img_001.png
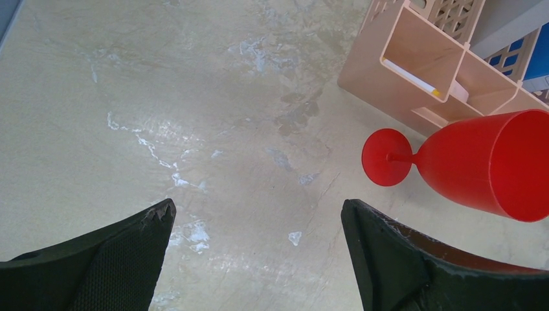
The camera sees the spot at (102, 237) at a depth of 91 mm.
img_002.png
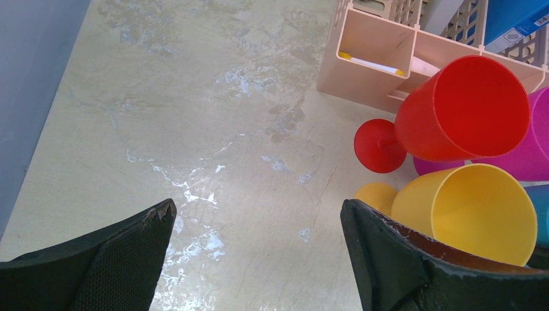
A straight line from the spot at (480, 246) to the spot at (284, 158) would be 219 mm long.
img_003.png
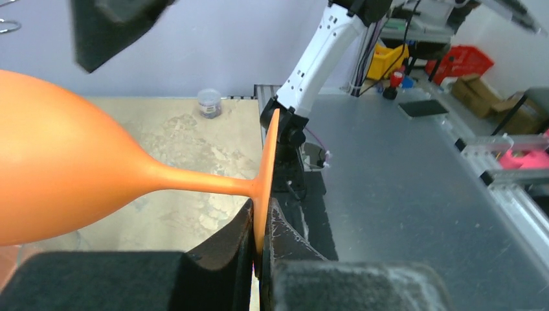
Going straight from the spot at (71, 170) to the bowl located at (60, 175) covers 4 mm.
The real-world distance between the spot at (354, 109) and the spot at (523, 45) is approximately 2281 mm.
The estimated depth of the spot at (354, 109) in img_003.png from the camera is 800 mm.
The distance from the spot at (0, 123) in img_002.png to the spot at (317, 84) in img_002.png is 369 mm.
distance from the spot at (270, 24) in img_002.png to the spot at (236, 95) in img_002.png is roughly 116 mm
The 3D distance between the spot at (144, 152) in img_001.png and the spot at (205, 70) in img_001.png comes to 108 mm.
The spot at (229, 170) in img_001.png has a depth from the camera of 308 mm.
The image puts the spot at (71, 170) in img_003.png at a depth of 108 mm.
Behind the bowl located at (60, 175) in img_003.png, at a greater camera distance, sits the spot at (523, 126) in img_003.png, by 1804 mm.
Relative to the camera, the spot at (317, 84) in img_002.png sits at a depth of 375 mm.
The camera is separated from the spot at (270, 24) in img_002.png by 389 mm.
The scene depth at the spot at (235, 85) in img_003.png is 825 mm.
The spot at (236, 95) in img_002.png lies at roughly 366 mm from the camera.
